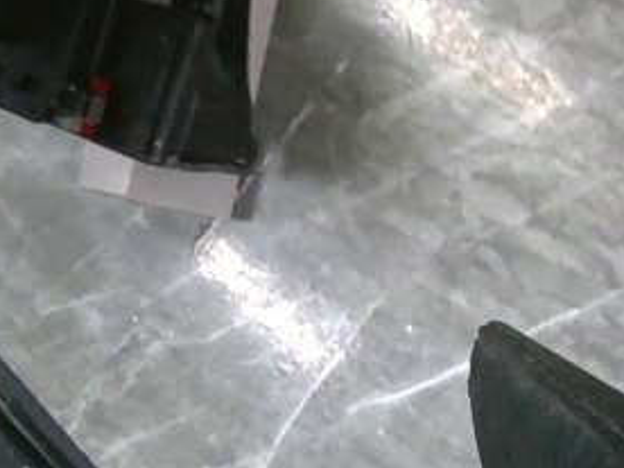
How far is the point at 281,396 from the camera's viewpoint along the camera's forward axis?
378mm

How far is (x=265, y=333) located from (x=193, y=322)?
0.113 feet

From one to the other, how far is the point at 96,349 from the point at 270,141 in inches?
4.96

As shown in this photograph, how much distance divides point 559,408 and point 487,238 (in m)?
0.253

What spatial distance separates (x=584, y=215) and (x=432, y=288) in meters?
0.064

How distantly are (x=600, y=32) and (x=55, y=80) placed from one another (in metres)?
0.205

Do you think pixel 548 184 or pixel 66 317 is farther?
pixel 66 317

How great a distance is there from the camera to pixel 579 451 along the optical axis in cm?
10.1

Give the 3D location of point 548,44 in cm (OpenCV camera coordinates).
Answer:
(9.1, -7.4, 35.3)

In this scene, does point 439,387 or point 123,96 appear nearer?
point 123,96

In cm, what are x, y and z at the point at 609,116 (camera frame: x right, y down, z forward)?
(11.2, -4.5, 34.5)

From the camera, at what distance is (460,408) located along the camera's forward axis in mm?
356

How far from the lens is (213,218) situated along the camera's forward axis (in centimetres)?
39.0

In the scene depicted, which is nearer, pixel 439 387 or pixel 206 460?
pixel 439 387

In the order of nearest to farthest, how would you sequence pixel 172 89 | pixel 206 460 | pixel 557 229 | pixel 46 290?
pixel 172 89, pixel 557 229, pixel 206 460, pixel 46 290

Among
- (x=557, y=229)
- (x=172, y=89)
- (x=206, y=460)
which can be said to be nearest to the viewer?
(x=172, y=89)

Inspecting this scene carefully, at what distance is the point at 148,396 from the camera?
39.7cm

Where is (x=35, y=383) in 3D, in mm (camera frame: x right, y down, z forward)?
(-132, 71, 415)

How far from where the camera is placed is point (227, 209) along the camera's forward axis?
1.246ft

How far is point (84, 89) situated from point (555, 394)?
0.215m

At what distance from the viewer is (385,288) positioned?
1.205ft

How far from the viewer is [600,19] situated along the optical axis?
347 millimetres

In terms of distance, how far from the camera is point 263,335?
382mm
